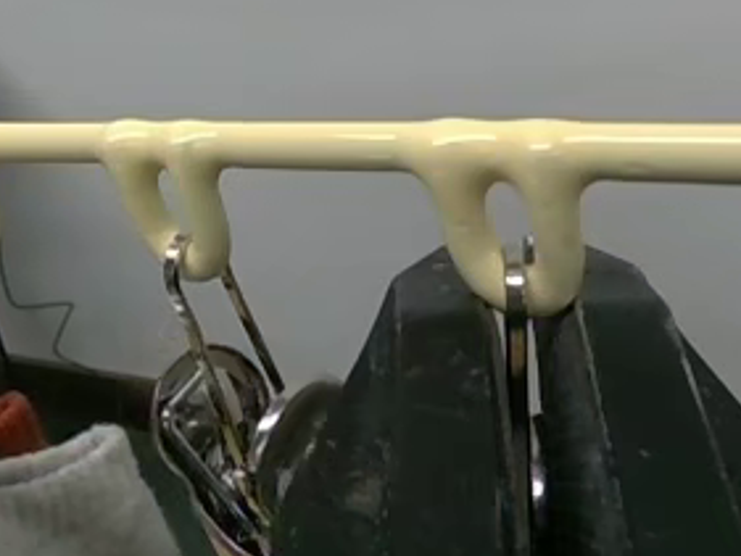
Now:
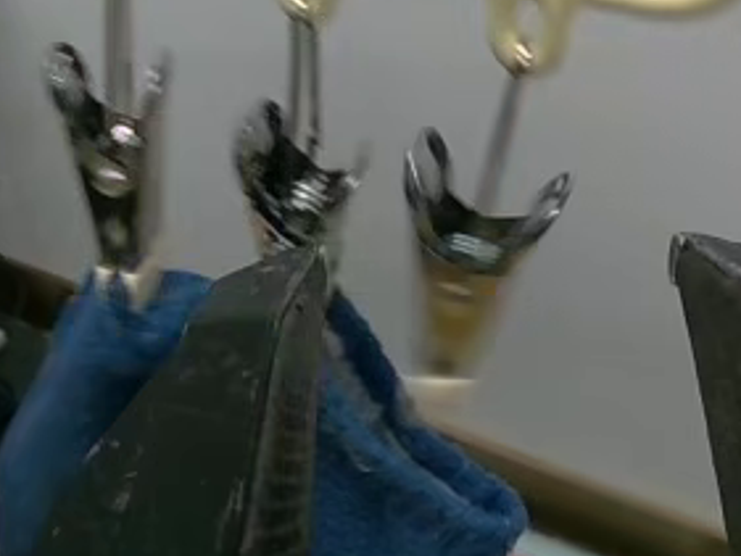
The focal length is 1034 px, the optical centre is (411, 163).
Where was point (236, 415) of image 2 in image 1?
on the gripper
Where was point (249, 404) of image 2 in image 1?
on the gripper
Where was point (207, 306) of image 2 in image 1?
on the gripper
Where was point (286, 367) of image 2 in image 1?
on the gripper
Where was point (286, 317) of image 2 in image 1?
on the gripper
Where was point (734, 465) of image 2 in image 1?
on the gripper
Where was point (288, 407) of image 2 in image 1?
on the gripper
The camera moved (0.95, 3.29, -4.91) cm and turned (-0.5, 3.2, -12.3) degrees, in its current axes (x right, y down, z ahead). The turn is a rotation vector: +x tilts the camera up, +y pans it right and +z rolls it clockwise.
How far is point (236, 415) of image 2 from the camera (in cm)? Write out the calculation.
In image 1: it moves with the camera, so can't triangulate
Depth by eye ≈ 7.1 cm
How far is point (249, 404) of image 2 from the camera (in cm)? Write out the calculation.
In image 1: it moves with the camera, so can't triangulate
Depth by eye ≈ 7.1 cm
